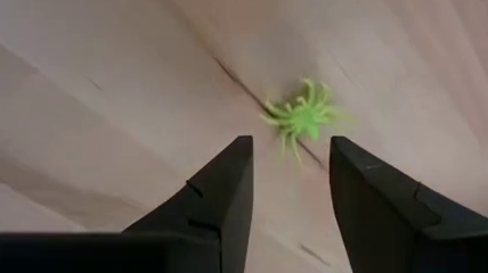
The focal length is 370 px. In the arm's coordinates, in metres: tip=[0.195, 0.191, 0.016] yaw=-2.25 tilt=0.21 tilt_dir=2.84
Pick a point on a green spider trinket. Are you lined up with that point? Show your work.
Green spider trinket: at (300, 115)
Spot straight below the gripper: (290, 114)
Error right in the picture ≈ 0.004 m
Error up in the picture ≈ 0.000 m
Picture right, in the arm's axes = (cos(yaw), sin(yaw)) = (cos(-2.25), sin(-2.25)) = (-0.628, -0.778)
Picture up, in the arm's axes = (-sin(yaw), cos(yaw)) = (0.778, -0.628)
Move = error right · picture right + error up · picture up = 0.004 · (-0.628, -0.778) + 0.000 · (0.778, -0.628) = (-0.003, -0.003) m
Target = tip + move = (0.195, 0.191) + (-0.003, -0.003) = (0.192, 0.188) m
Length of the move = √((-0.003)² + (-0.003)²) = 0.004 m
Lined up (within 0.02 m)? 0.004 < 0.02, so yes
